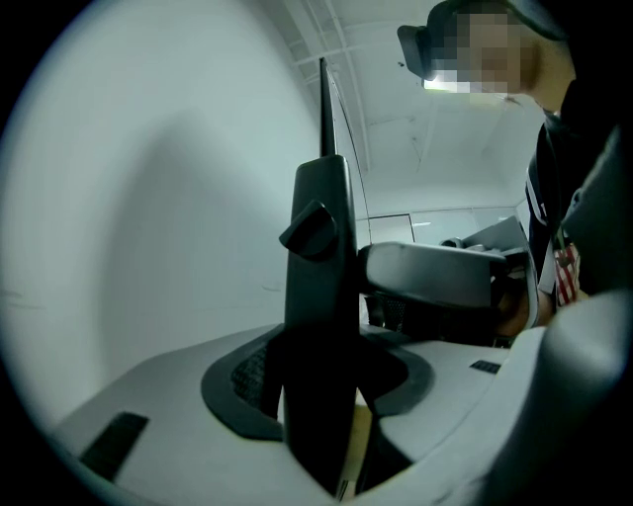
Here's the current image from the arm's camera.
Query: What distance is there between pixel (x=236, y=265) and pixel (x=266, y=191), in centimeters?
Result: About 31.1cm apart.
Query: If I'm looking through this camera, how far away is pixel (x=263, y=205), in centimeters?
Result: The depth is 52.1cm.
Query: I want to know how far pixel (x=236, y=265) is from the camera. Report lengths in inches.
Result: About 15.8in from the camera.
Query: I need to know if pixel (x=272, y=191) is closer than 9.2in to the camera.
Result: no
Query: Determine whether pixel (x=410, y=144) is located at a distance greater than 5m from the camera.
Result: no
